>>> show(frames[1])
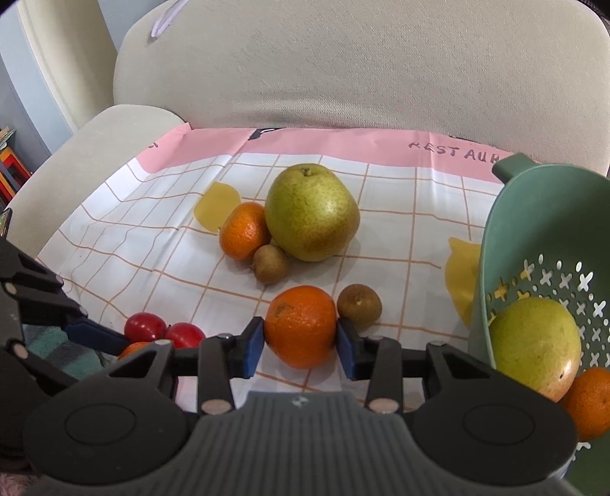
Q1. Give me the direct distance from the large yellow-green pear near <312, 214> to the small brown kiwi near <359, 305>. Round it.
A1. 2 inches.

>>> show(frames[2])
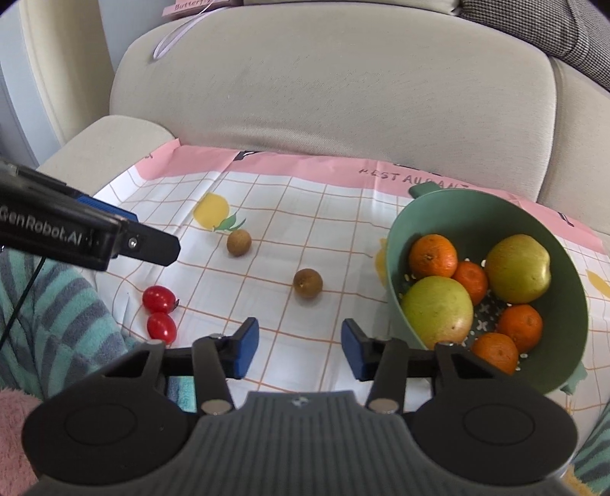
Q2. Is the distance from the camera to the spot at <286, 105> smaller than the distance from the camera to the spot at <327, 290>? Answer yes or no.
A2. No.

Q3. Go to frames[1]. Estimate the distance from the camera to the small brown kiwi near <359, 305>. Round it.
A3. 6 inches.

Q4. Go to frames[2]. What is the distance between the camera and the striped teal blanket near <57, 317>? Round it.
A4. 6 inches.

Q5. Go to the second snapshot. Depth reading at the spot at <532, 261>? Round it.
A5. 7 inches.

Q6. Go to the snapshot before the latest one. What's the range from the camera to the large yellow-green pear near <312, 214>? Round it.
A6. 7 inches.

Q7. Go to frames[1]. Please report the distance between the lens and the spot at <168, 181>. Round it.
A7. 13 inches.

